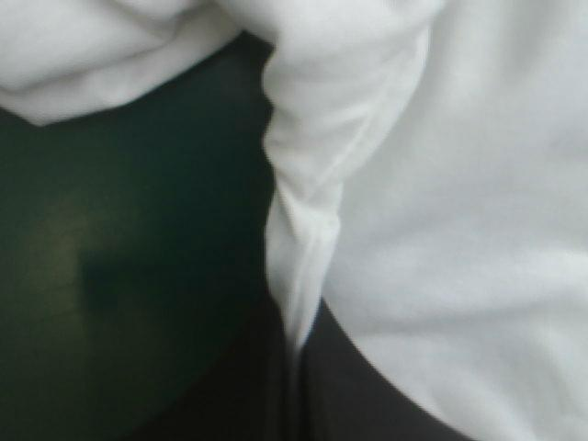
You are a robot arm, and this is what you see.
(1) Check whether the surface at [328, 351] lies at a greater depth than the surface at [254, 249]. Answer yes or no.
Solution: no
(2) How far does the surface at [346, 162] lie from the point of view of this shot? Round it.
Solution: about 12 centimetres
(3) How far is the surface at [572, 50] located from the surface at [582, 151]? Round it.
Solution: about 3 centimetres
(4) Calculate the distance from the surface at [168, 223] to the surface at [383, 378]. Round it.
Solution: about 7 centimetres
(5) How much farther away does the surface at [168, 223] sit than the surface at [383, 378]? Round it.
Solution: about 5 centimetres
